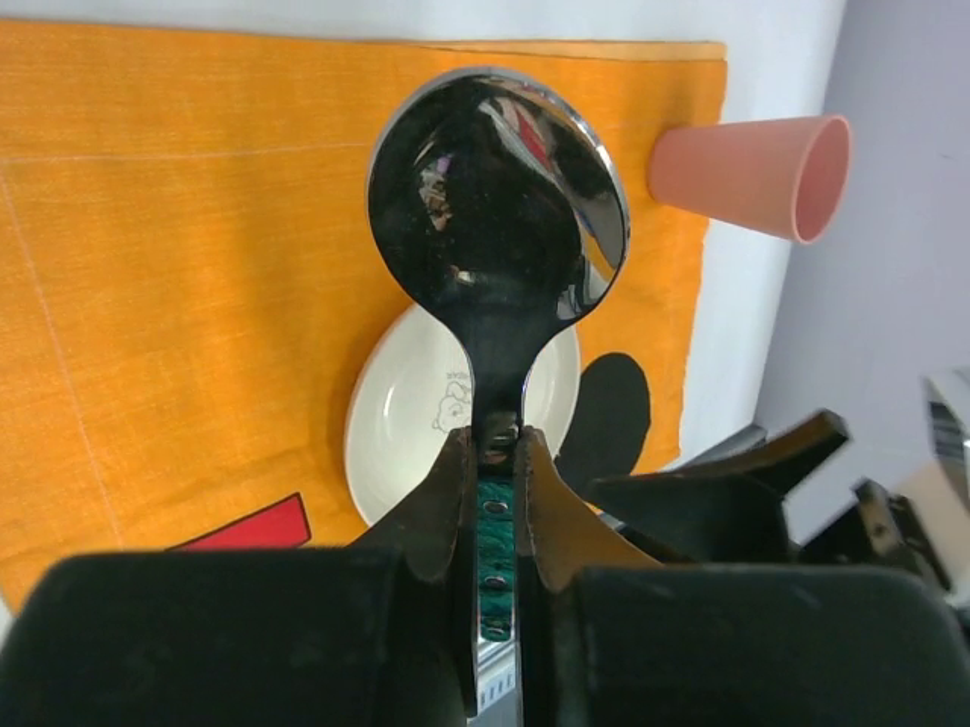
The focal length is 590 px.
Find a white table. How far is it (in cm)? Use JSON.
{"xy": [773, 62], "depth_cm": 55.7}
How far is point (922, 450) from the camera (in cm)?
70.8
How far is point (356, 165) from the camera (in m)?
0.31
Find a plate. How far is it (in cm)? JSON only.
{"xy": [402, 417], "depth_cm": 38.0}
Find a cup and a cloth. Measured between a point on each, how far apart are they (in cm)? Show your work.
Cup: pixel (750, 173), depth: about 40.7 cm
Cloth: pixel (184, 227), depth: about 26.5 cm
Gap in the image plane: about 32.6 cm
Depth gap = 40.7 - 26.5 = 14.2 cm
Distance = sqrt(gap in the image plane^2 + depth gap^2) = sqrt(32.6^2 + 14.2^2) = 35.6 cm
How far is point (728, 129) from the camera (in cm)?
43.3
